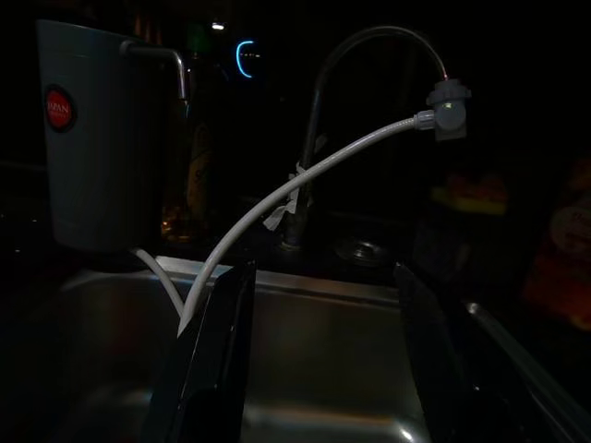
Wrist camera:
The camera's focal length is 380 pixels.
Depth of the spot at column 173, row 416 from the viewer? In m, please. Approximately 0.060 m.
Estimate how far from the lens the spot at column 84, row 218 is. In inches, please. The depth is 15.8 in.
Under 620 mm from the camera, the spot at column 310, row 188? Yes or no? Yes
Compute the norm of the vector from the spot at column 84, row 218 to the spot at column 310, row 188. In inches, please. approx 10.1 in
